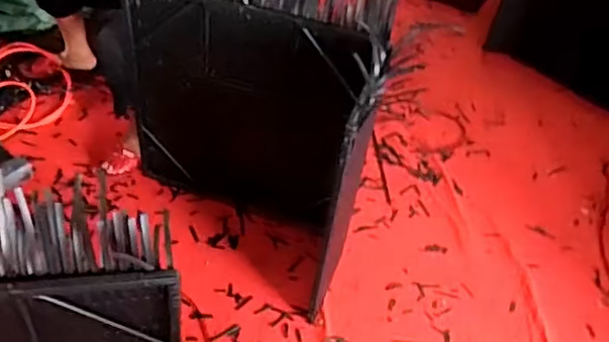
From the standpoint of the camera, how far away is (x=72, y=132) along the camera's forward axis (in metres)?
1.872

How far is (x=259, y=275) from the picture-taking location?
1547mm

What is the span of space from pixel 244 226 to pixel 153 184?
0.982ft

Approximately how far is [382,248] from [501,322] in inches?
13.54

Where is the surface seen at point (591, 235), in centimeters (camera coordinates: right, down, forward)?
(78.5, 18.4, 177.5)

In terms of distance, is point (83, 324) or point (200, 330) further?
point (200, 330)

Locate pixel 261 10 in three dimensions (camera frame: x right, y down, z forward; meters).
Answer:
(-0.096, -0.338, 1.325)

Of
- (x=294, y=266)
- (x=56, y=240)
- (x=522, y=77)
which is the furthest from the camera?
(x=522, y=77)

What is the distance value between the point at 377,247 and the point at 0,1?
1.619 m

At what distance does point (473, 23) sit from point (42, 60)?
1632mm

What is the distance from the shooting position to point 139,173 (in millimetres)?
1752

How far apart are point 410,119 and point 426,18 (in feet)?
2.080

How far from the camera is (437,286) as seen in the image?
5.204 ft

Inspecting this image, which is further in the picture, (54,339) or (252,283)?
(252,283)

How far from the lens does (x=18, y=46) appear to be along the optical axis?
2017mm

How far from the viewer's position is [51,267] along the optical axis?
75.3cm

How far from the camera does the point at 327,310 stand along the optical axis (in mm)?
1489

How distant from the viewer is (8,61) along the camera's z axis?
2012 mm

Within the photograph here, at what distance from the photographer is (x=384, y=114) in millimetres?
2064

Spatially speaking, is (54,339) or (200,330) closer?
(54,339)

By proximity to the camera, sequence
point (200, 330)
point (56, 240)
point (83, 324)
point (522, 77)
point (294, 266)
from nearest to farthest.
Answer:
point (56, 240) → point (83, 324) → point (200, 330) → point (294, 266) → point (522, 77)

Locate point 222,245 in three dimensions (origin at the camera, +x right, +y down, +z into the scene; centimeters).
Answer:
(-21.7, 19.8, 159.3)

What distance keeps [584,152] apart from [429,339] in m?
0.936
